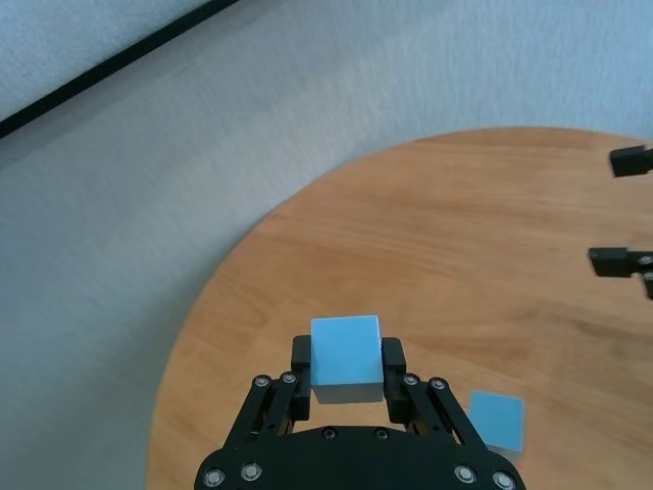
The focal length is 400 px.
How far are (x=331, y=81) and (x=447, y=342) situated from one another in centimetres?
33.0

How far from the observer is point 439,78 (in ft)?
1.834

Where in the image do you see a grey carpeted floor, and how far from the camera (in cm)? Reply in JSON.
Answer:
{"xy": [153, 205], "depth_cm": 45.7}

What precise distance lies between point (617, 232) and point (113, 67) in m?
0.466

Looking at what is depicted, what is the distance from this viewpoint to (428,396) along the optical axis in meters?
0.142

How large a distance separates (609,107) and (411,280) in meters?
0.722

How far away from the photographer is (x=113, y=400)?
0.581 m

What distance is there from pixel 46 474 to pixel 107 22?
624 millimetres

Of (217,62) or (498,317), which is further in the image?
(217,62)

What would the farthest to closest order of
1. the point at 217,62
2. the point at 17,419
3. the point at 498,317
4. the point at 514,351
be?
the point at 17,419
the point at 217,62
the point at 498,317
the point at 514,351

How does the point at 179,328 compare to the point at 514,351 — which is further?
the point at 179,328

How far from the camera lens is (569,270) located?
1.132ft

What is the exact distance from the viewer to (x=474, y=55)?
569mm

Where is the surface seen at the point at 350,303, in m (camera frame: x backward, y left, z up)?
(-0.401, -0.029, -0.055)

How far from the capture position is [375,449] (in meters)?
0.105

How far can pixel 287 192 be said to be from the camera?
538mm

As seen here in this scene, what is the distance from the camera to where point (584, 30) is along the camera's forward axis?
2.135 ft

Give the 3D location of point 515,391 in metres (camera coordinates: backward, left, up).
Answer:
(-0.299, -0.146, -0.107)
